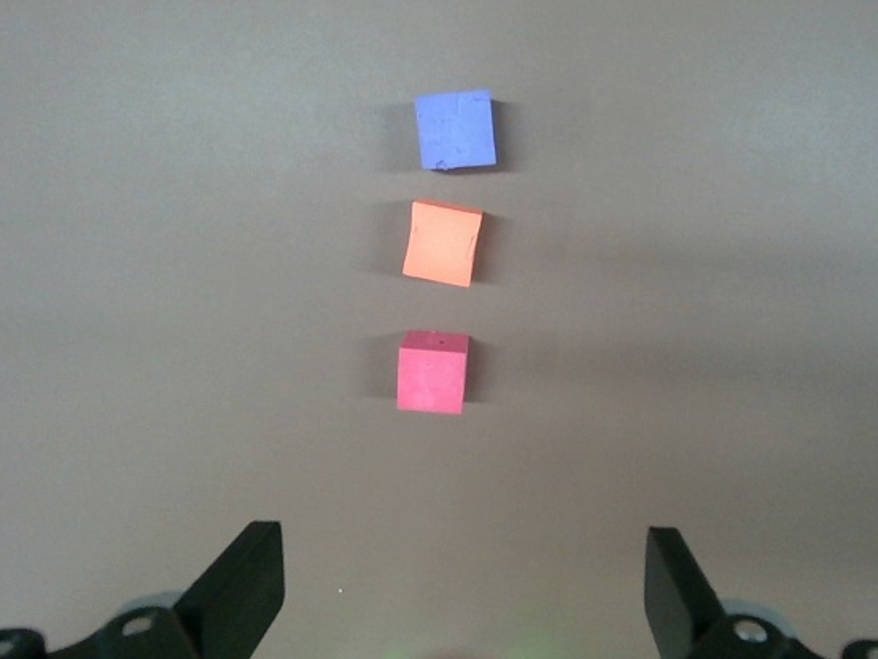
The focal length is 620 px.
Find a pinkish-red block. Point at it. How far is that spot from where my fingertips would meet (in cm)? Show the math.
Where the fingertips would meet: pixel (465, 561), depth ≈ 16.4 cm
Pinkish-red block: pixel (433, 357), depth ≈ 55.5 cm
Forward = object depth - fingertip depth = 55.5 - 16.4 = 39.1 cm
Right of the fingertips ≈ -5.3 cm
Down from the fingertips ≈ -3.6 cm
Straight-line distance = sqrt(forward^2 + right^2 + down^2) = sqrt(39.1^2 + (-5.3)^2 + (-3.6)^2) = 39.6 cm
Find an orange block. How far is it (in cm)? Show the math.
Position in the image: (444, 230)
Opposite edges: (434, 281), (448, 204)
Size in pixels = sqrt((448 - 434)^2 + (281 - 204)^2) = 78 px
Actual size ≈ 6.7 cm
Depth = focal length * actual size / size in pixels = 620 * 6.7 / 78 = 53.3 cm
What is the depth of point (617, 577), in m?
0.684
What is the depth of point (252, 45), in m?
0.542
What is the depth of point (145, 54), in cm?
54.2
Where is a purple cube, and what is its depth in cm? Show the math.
Position in the image: (455, 121)
Opposite edges: (452, 92), (459, 168)
Size in pixels = sqrt((459 - 452)^2 + (168 - 92)^2) = 76 px
Actual size ≈ 6.1 cm
Depth = focal length * actual size / size in pixels = 620 * 6.1 / 76 = 49.8 cm
